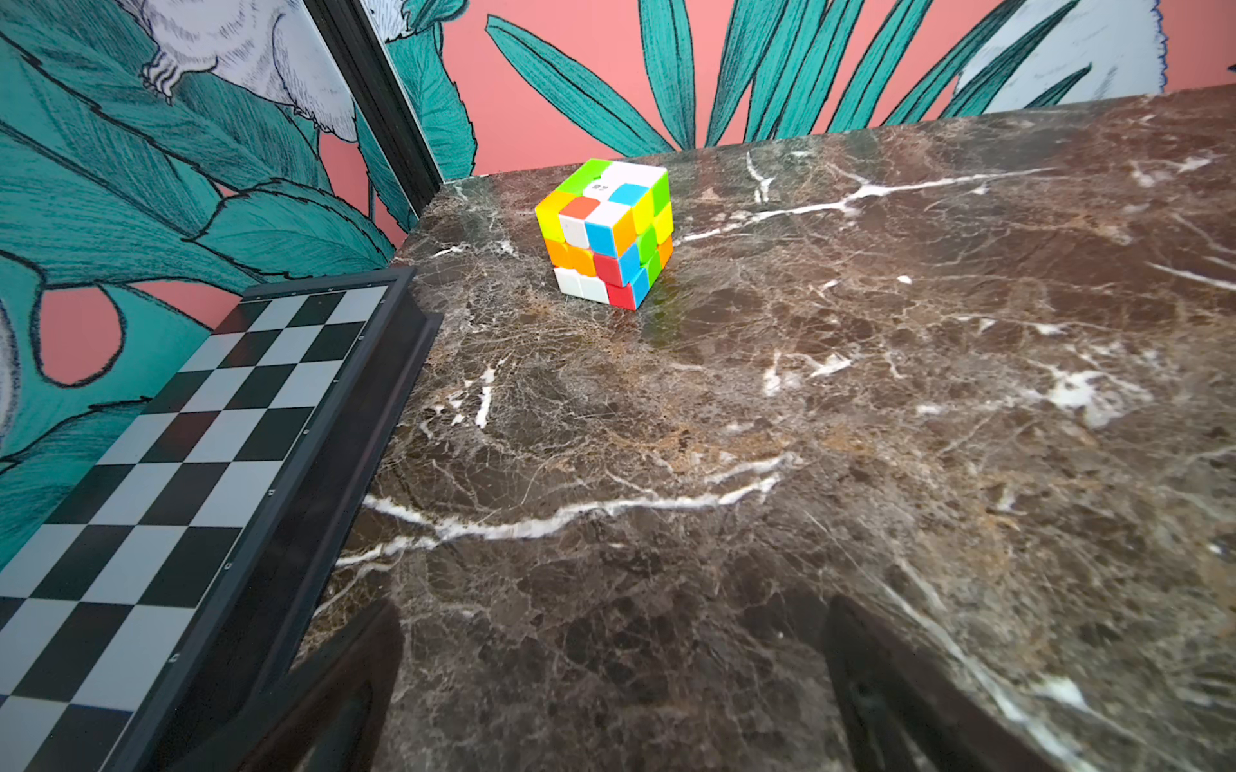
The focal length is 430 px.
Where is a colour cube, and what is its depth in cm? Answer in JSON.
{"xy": [607, 215], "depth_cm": 22.4}
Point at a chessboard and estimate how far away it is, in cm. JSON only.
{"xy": [122, 585], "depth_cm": 16.2}
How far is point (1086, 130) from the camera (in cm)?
28.1
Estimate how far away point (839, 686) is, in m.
0.091
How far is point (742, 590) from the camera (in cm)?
15.5
